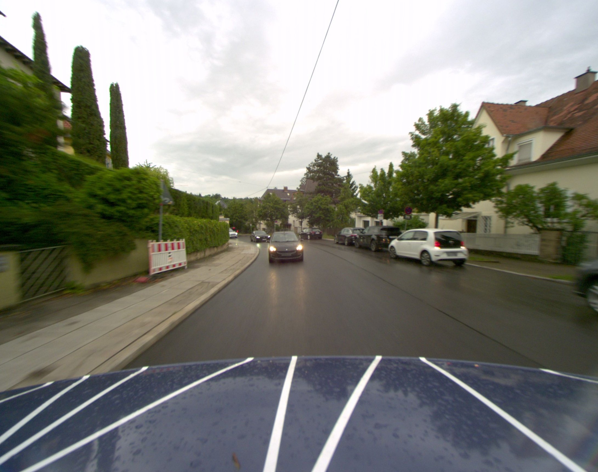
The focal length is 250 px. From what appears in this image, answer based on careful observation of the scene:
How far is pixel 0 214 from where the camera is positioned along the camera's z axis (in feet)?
19.1

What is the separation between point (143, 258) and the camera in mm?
7826

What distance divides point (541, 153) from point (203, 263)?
19.3 meters

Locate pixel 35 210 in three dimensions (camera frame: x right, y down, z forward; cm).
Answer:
(-733, -70, 680)

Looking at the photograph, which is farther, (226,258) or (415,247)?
(226,258)

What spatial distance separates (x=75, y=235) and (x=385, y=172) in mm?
19219

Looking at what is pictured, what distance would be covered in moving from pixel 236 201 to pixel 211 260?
5326 centimetres

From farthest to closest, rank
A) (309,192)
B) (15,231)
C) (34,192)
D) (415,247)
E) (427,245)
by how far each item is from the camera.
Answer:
(309,192), (415,247), (427,245), (34,192), (15,231)

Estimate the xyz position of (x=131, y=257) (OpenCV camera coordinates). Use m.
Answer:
(-4.75, 0.62, 6.98)

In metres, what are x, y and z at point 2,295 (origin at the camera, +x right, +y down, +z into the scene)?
(-4.97, 0.99, 4.11)

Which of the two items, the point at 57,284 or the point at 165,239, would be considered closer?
the point at 57,284

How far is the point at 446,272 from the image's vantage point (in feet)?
30.7

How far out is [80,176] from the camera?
7.73 m

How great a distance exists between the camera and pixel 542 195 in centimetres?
1199

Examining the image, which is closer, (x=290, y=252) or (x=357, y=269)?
(x=357, y=269)

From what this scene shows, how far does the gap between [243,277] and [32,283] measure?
524 centimetres

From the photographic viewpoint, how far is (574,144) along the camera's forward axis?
13292mm

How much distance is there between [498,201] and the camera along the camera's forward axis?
43.7 feet

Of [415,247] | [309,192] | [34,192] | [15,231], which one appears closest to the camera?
[15,231]

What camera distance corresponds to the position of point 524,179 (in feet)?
50.0

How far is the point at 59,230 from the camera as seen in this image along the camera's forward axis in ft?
17.4

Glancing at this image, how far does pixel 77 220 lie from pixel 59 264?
1.02 m

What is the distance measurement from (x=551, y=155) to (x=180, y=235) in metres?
19.6
